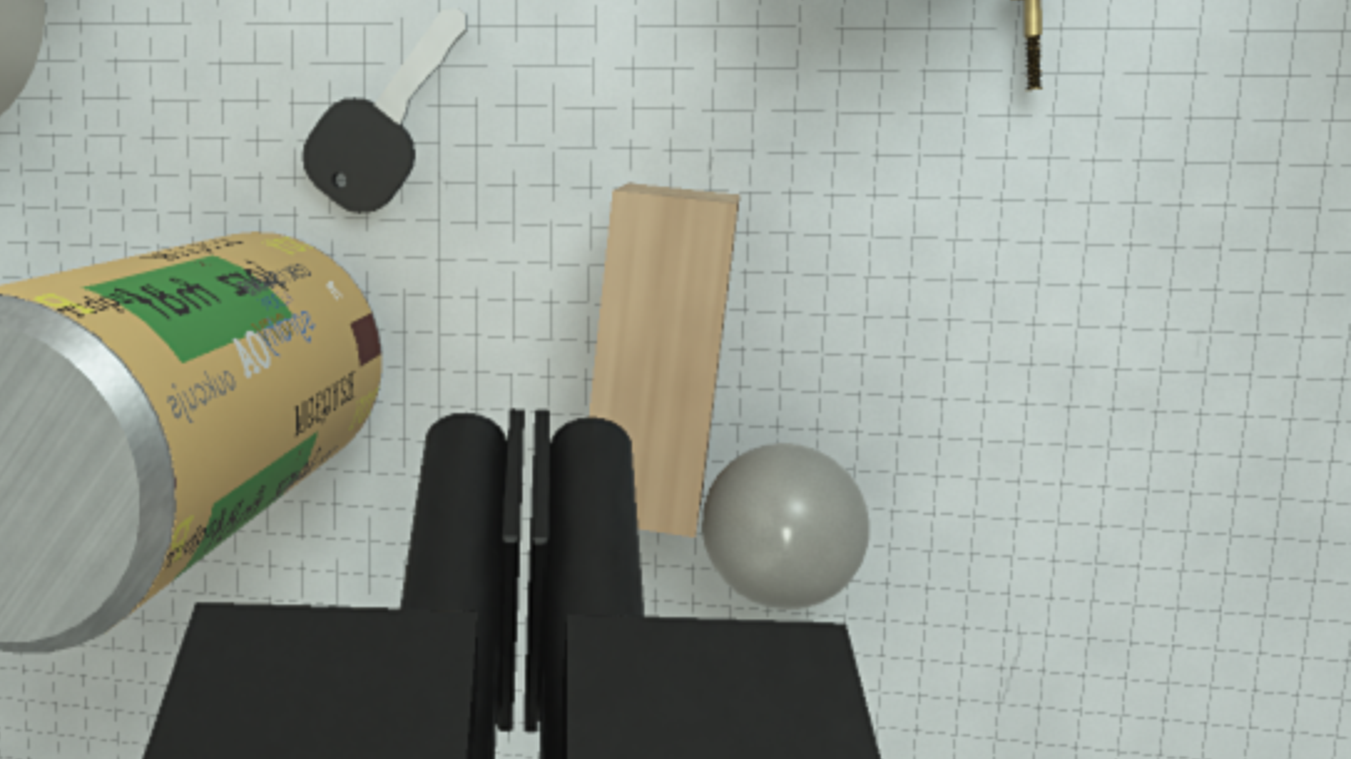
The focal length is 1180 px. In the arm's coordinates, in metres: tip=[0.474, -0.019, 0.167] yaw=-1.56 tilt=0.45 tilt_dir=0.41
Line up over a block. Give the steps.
Block: pixel (665, 339)
Spot straight below the gripper: (674, 268)
Offset right in the picture: about 0.000 m
Offset up in the picture: about -0.016 m
Picture right, in the arm's axes = (cos(yaw), sin(yaw)) = (cos(-1.56), sin(-1.56)) = (0.011, -1.000)
Picture up, in the arm's axes = (-sin(yaw), cos(yaw)) = (1.000, 0.011)
Move = offset right * picture right + offset up * picture up = 0.000 * (0.011, -1.000) + (-0.016) * (1.000, 0.011) = (-0.016, 0.000) m
Target = tip + move = (0.474, -0.019) + (-0.016, 0.000) = (0.458, -0.019) m
Distance to move = sqrt((-0.016)^2 + 0.000^2) = 0.016 m
Lined up before the move (within 0.02 m)? 0.016 < 0.02, so yes
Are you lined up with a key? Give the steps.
Key: pixel (376, 128)
Spot straight below the gripper: (674, 268)
Offset right in the picture: about -0.080 m
Offset up in the picture: about 0.028 m
Picture right, in the arm's axes = (cos(yaw), sin(yaw)) = (cos(-1.56), sin(-1.56)) = (0.011, -1.000)
Picture up, in the arm's axes = (-sin(yaw), cos(yaw)) = (1.000, 0.011)
Move = offset right * picture right + offset up * picture up = -0.080 * (0.011, -1.000) + 0.028 * (1.000, 0.011) = (0.027, 0.080) m
Target = tip + move = (0.474, -0.019) + (0.027, 0.080) = (0.501, 0.061) m
Distance to move = sqrt(0.027^2 + 0.080^2) = 0.084 m
Lined up (within 0.02 m)? 0.084 >= 0.02, so no
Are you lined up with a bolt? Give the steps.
Bolt: pixel (1033, 23)
Spot straight below the gripper: (674, 268)
Offset right in the picture: about 0.077 m
Offset up in the picture: about 0.058 m
Picture right, in the arm's axes = (cos(yaw), sin(yaw)) = (cos(-1.56), sin(-1.56)) = (0.011, -1.000)
Picture up, in the arm's axes = (-sin(yaw), cos(yaw)) = (1.000, 0.011)
Move = offset right * picture right + offset up * picture up = 0.077 * (0.011, -1.000) + 0.058 * (1.000, 0.011) = (0.059, -0.076) m
Target = tip + move = (0.474, -0.019) + (0.059, -0.076) = (0.533, -0.095) m
Distance to move = sqrt(0.059^2 + (-0.076)^2) = 0.096 m
Lined up (within 0.02 m)? 0.096 >= 0.02, so no
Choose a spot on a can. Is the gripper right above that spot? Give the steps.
Can: pixel (98, 429)
Spot straight below the gripper: (674, 268)
Offset right in the picture: about -0.088 m
Offset up in the picture: about -0.022 m
Picture right, in the arm's axes = (cos(yaw), sin(yaw)) = (cos(-1.56), sin(-1.56)) = (0.011, -1.000)
Picture up, in the arm's axes = (-sin(yaw), cos(yaw)) = (1.000, 0.011)
Move = offset right * picture right + offset up * picture up = -0.088 * (0.011, -1.000) + (-0.022) * (1.000, 0.011) = (-0.023, 0.088) m
Target = tip + move = (0.474, -0.019) + (-0.023, 0.088) = (0.451, 0.069) m
Distance to move = sqrt((-0.023)^2 + 0.088^2) = 0.091 m
Lined up (within 0.02 m)? 0.091 >= 0.02, so no
